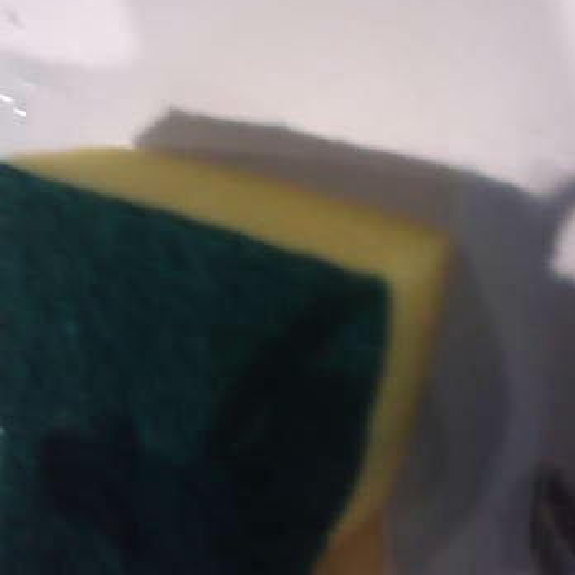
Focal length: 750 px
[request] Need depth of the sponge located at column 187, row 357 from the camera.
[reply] 0.087 m
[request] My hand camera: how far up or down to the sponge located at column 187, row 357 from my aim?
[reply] 0.020 m up
